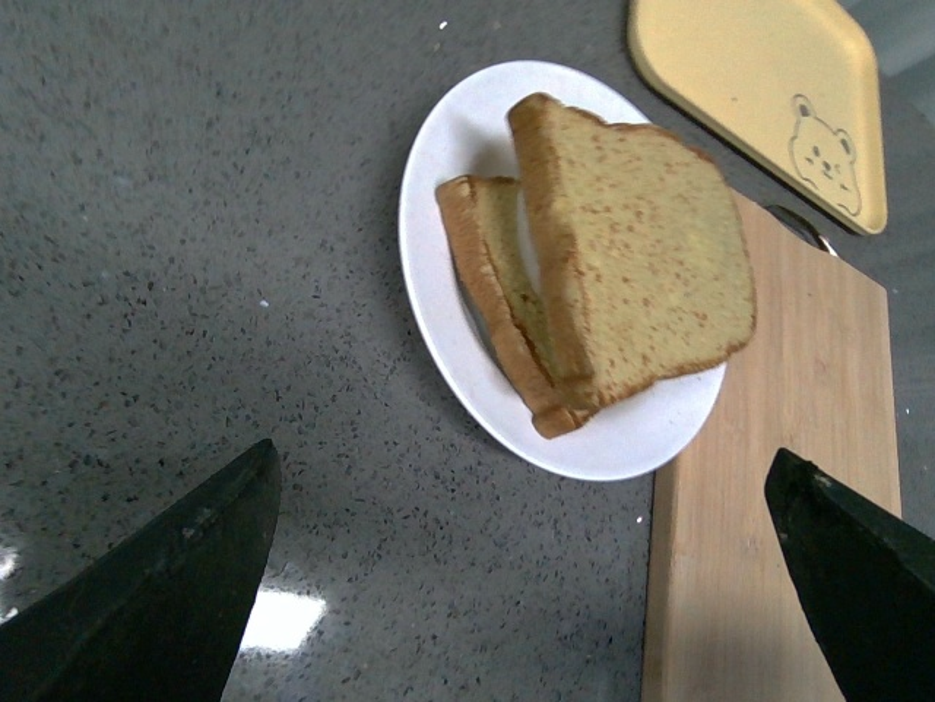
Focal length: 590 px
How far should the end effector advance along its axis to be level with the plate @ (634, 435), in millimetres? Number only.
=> 142
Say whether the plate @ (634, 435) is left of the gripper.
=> No
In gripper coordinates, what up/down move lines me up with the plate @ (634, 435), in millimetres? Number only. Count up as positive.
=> -102
